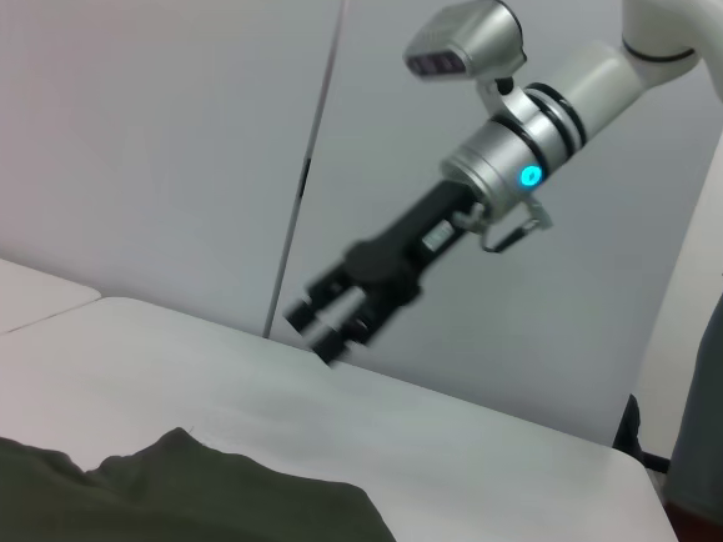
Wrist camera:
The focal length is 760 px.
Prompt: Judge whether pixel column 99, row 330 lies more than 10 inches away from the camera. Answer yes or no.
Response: Yes

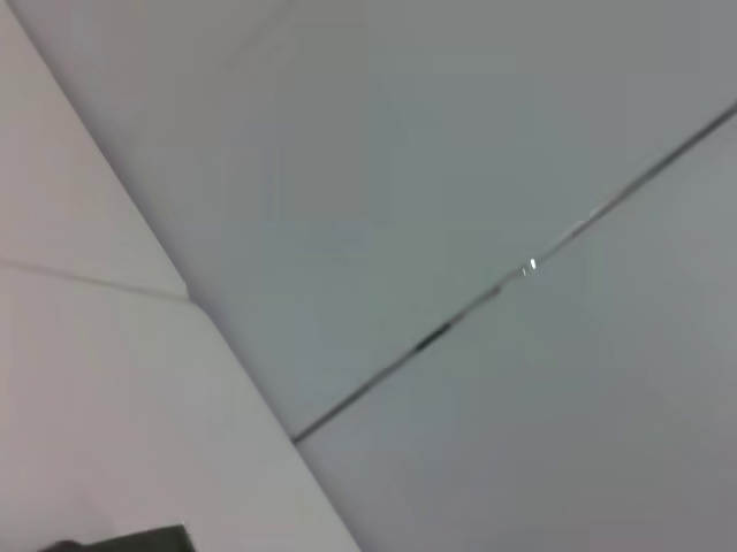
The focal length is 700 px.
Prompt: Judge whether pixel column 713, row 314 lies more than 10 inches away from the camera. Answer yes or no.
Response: Yes

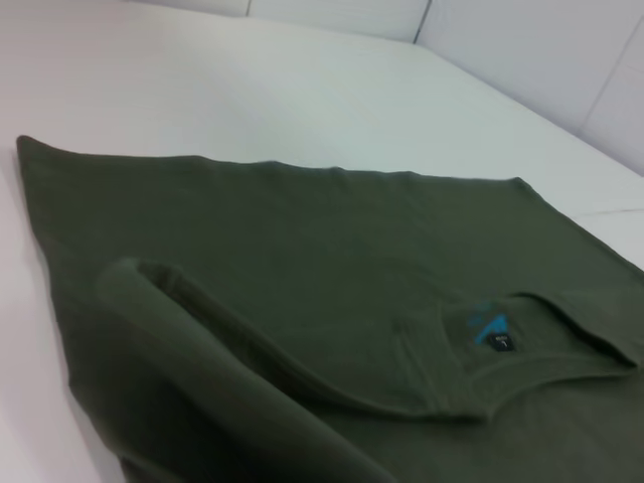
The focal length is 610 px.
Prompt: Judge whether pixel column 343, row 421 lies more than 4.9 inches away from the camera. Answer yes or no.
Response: Yes

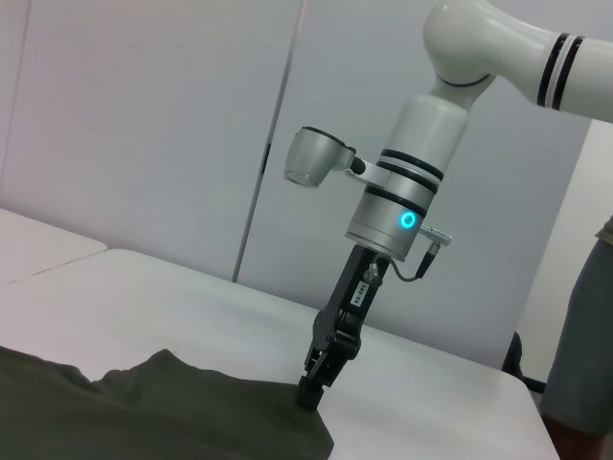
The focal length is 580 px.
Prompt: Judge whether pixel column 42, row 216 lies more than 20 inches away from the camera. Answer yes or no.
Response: Yes

